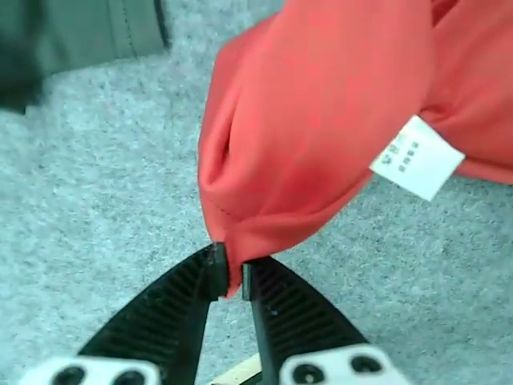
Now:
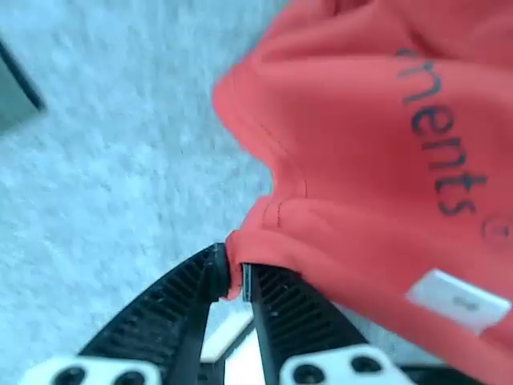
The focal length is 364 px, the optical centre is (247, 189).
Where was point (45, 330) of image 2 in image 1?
[41, 321]
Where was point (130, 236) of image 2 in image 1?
[200, 230]
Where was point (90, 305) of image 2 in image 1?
[113, 301]
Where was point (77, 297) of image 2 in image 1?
[101, 289]
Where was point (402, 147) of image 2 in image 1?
out of view
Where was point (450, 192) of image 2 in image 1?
out of view
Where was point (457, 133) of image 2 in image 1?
out of view
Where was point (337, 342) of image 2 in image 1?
on the gripper
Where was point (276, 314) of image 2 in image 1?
on the gripper
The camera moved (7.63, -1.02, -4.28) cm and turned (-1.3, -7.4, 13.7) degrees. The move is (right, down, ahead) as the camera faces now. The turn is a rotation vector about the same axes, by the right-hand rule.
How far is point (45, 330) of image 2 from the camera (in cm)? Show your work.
In image 1: (41, 321)
Lens distortion: small
Without the rotation = (41, 321) rotated by (1.3, 7.4, -13.7) degrees = (133, 341)
Shift in x = 133 − 45 = 88 px
Pixels from centre = 133 − 247 = -114 px
Depth = (focal length × move right − pixels from centre × move ahead) ÷ shift = (364 × 7.63 − (-114) × (-4.28)) ÷ 88 = (2777.32 − 487.92) ÷ 88 = 2289.4 ÷ 88 = 26.0 cm
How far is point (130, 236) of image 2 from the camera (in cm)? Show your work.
In image 1: (200, 230)
Lens distortion: small
Without the rotation = (200, 230) rotated by (1.3, 7.4, -13.7) degrees = (257, 226)
Shift in x = 257 − 130 = 127 px
Pixels from centre = 257 − 247 = 10 px
Depth = (focal length × move right − pixels from centre × move ahead) ÷ shift = (364 × 7.63 − 10 × (-4.28)) ÷ 127 = (2777.32 − (-42.8)) ÷ 127 = 2820.12 ÷ 127 = 22.2 cm
